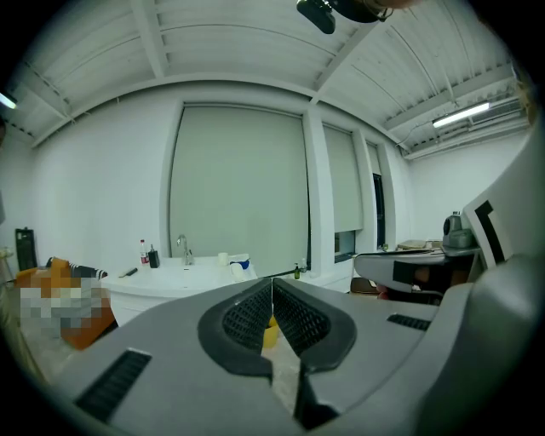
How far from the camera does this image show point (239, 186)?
1410 millimetres

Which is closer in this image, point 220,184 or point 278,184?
point 220,184

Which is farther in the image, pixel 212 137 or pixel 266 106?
pixel 266 106

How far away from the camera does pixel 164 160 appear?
3.382 ft

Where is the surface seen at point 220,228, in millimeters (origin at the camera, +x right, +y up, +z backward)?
(-569, -128, -1339)

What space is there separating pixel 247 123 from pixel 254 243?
59.62 inches

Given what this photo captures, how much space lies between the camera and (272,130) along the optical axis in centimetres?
154.2

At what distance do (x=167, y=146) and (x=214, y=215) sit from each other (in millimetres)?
921

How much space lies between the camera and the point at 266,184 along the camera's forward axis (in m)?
1.508

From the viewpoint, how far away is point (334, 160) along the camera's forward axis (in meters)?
1.799

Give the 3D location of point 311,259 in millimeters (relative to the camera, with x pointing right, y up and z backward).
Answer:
(530, -580, -1668)

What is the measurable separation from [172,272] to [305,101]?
8.634ft

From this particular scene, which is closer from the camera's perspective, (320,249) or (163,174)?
(163,174)

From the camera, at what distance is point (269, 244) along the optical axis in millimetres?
1514

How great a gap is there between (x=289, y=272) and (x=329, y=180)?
1.301 m

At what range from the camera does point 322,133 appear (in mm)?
1573

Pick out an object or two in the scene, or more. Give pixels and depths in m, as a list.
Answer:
- white vanity [169, 275]: 0.877 m

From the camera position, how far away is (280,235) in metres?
1.562
